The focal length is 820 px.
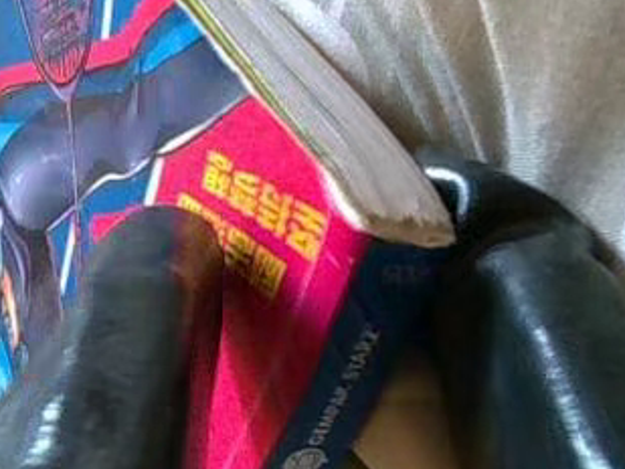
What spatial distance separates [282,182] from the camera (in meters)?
0.092

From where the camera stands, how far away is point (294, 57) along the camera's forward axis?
0.108 meters

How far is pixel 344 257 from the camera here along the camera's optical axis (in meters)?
0.082

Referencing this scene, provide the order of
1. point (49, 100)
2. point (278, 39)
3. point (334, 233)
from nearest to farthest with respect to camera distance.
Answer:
point (334, 233)
point (278, 39)
point (49, 100)

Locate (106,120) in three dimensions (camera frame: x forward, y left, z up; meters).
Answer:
(0.143, 0.036, 0.020)

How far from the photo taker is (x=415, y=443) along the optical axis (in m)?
0.091

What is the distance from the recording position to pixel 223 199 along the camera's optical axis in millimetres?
104

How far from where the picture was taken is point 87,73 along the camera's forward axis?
5.86 inches

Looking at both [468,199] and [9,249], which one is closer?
[468,199]

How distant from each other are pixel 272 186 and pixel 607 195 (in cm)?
3.7

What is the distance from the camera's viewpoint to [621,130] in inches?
3.11

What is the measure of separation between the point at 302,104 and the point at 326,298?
25 mm

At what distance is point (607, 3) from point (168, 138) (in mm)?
66

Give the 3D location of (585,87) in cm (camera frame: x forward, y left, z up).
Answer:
(8.1, -2.7, 1.4)

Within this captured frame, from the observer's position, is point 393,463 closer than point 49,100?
Yes

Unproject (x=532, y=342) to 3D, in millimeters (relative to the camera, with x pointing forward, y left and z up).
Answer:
(71, -19, -10)

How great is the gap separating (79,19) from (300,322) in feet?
0.290

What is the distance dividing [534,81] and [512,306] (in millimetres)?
25

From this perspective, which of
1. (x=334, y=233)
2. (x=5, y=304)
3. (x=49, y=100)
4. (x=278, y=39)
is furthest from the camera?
(x=5, y=304)

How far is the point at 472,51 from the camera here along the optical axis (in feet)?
0.300

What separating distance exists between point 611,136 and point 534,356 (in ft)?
0.081

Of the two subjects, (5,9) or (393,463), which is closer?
(393,463)

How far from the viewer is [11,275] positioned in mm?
202
